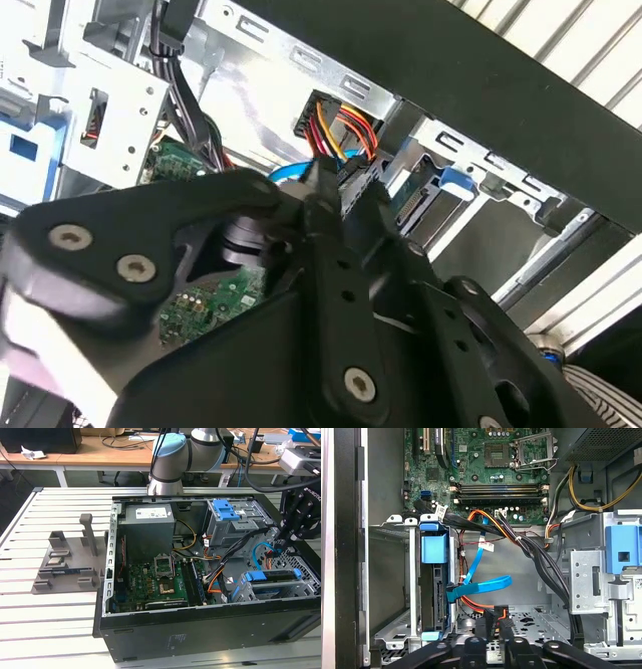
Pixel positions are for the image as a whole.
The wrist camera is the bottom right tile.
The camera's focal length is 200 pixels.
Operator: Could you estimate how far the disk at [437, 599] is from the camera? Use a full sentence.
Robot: The depth of the disk at [437, 599] is 19.8cm.
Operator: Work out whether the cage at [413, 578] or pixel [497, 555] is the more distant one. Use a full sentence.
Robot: Measured from the camera, the farther of the cage at [413, 578] and pixel [497, 555] is pixel [497, 555].
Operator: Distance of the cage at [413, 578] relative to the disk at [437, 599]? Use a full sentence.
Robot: The real-world distance between the disk at [437, 599] and the cage at [413, 578] is approximately 3.1cm.
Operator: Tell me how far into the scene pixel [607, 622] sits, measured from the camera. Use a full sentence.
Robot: The z-distance from the camera to pixel [607, 622] is 19.1cm.
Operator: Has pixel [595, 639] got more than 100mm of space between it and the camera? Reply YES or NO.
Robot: YES.
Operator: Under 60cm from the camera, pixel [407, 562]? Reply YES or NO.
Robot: YES.
